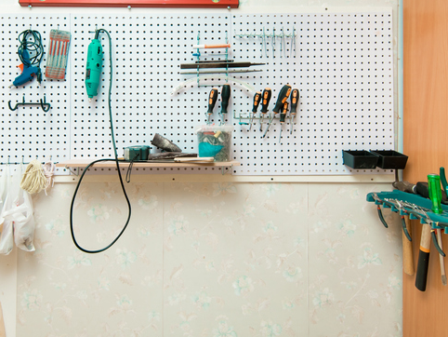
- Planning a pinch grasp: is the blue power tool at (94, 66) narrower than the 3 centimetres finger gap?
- No.
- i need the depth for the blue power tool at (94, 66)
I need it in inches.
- 38.8 inches.
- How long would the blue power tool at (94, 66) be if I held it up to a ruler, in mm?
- 193 millimetres.
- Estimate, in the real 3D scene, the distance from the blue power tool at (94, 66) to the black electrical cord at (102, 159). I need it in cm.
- 26.9 centimetres.
